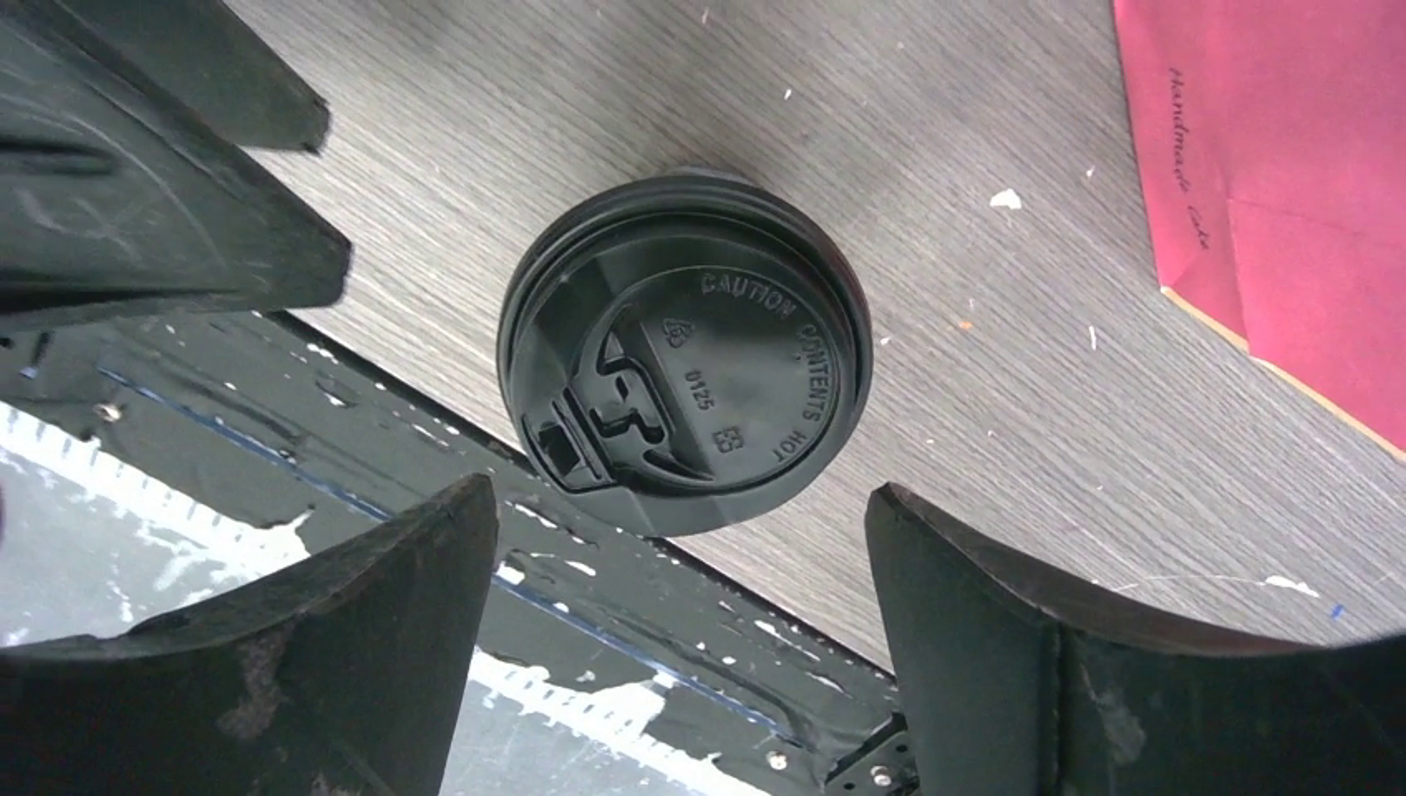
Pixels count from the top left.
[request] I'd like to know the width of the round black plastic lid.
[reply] around 8.4cm
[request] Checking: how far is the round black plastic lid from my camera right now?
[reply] around 15.7cm
